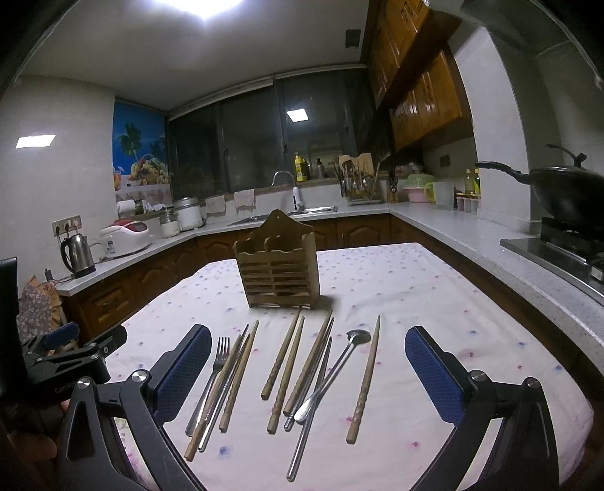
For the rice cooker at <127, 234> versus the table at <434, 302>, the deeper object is the rice cooker.
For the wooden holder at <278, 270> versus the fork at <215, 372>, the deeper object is the wooden holder.
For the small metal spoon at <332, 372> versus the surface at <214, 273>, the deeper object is the surface at <214, 273>.
